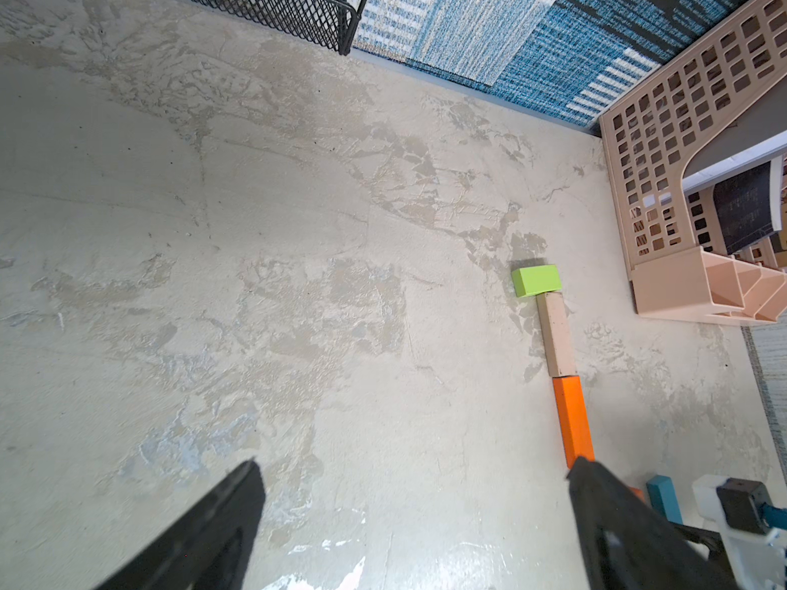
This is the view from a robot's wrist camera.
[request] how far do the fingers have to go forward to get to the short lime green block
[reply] Approx. 0.285 meters.
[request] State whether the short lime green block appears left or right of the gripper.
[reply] Right.
